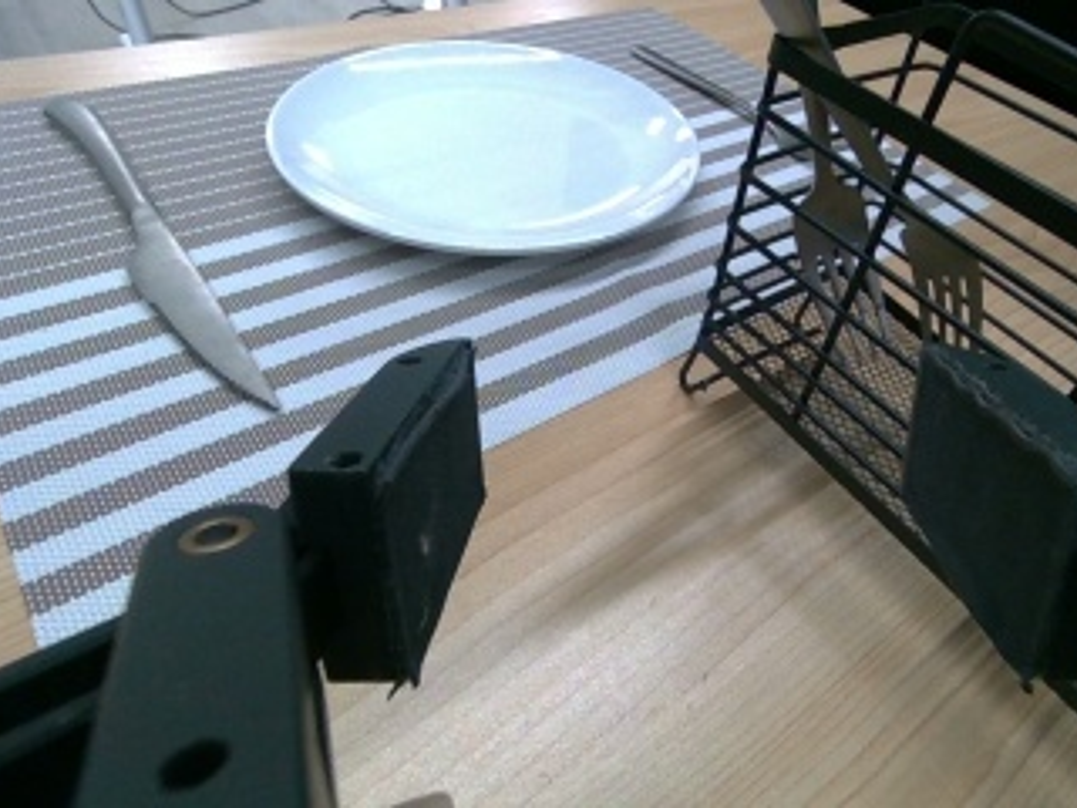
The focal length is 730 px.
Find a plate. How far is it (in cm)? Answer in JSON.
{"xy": [482, 146], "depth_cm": 36.1}
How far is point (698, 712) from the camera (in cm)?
19.2
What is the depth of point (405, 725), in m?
0.18
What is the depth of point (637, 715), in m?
0.19
